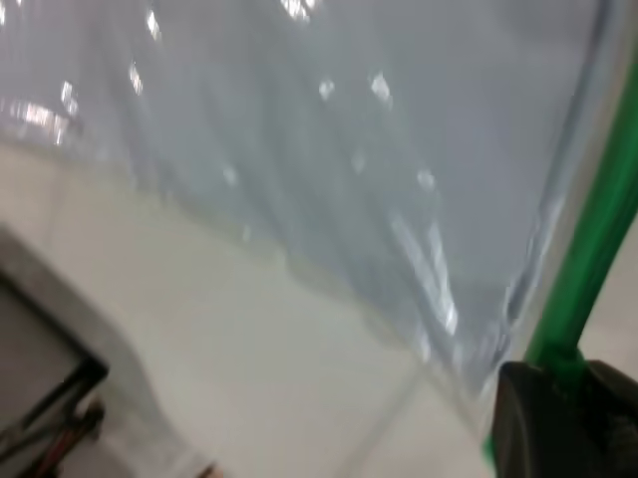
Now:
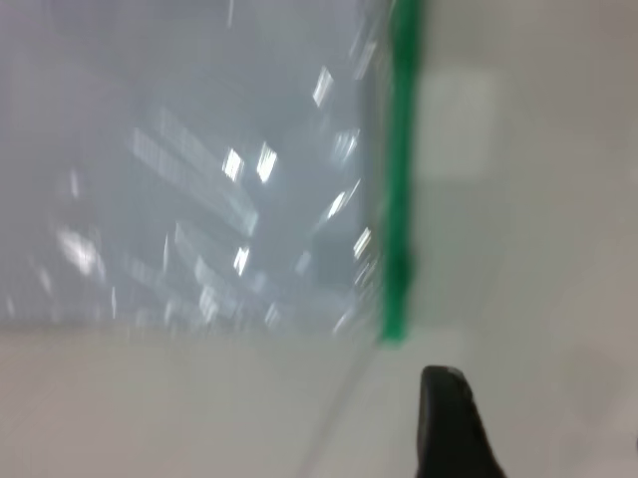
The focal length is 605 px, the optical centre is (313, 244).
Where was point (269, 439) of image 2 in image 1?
[451, 285]
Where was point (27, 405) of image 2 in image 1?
[170, 207]
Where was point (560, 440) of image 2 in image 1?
out of view
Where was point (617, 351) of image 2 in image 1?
out of view
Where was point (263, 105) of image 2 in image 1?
out of view
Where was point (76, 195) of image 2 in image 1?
out of view
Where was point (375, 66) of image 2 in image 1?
out of view
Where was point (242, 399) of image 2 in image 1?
[426, 231]
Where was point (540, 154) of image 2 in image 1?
out of view
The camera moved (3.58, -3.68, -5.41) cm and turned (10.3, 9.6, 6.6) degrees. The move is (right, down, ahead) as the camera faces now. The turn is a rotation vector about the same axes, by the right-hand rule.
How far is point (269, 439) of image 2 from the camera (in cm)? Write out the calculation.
Match in image 1: (451, 285)
Lens distortion: small
Corrected for the turn = (451, 285) rotated by (-10.3, -9.6, -6.6) degrees = (360, 384)
Disparity in x = 360 - 269 = 91 px
Pixels from centre = 360 - 313 = 47 px
Depth = (focal length * move right - pixels from centre * move ahead) / disparity = (605 * 3.58 - 47 * (-5.41)) / 91 = (2165.9 - (-254.27)) / 91 = 2420.17 / 91 = 26.6 cm
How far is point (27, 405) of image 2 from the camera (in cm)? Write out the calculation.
Match in image 1: (170, 207)
Lens distortion: small
Corrected for the turn = (170, 207) rotated by (-10.3, -9.6, -6.6) degrees = (59, 341)
Disparity in y = 341 - 405 = -64 px
Pixels from centre = 341 - 244 = 97 px
Depth = (focal length * move down - pixels from centre * move ahead) / disparity = (605 * (-3.68) - 97 * (-5.41)) / (-64) = (-2226.4 - (-524.77)) / (-64) = -1701.63 / (-64) = 26.6 cm
